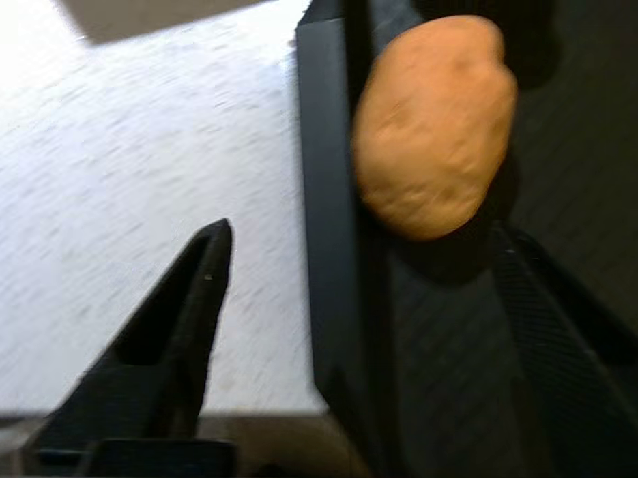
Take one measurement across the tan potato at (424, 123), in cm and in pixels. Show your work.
Real span ≈ 6.3 cm
Opposite edges: (357, 109), (507, 141)
Span in the image = √((507 − 357)² + (141 − 109)²) = 153 px
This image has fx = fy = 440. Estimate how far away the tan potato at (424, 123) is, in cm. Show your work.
Depth = focal length × real span / span in the image = 440 × 6.3 / 153 = 18.1 cm
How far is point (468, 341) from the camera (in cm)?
21.3
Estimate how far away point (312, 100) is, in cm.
21.5
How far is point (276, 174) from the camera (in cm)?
24.2
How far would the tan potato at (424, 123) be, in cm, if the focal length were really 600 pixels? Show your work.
Depth = focal length × real span / span in the image = 600 × 6.3 / 153 = 24.7 cm
